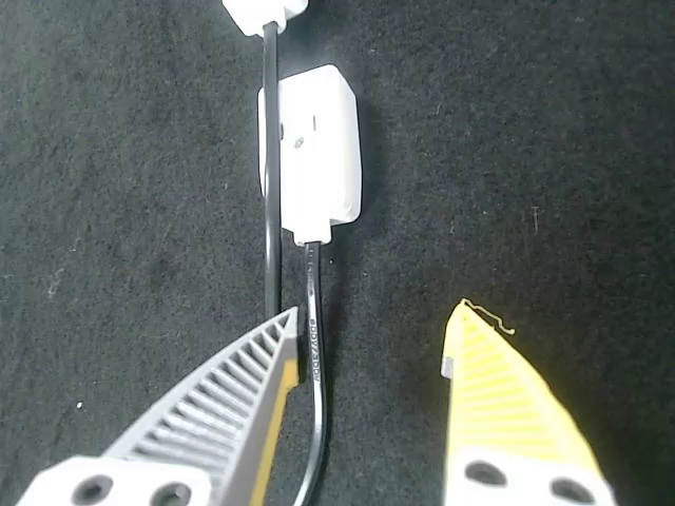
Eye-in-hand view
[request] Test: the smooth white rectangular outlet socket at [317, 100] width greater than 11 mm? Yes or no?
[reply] Yes
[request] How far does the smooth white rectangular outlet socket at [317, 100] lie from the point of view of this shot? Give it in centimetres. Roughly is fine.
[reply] 15 cm
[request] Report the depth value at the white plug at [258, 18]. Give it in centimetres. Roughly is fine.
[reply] 17 cm
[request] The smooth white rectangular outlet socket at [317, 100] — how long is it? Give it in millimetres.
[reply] 55 mm
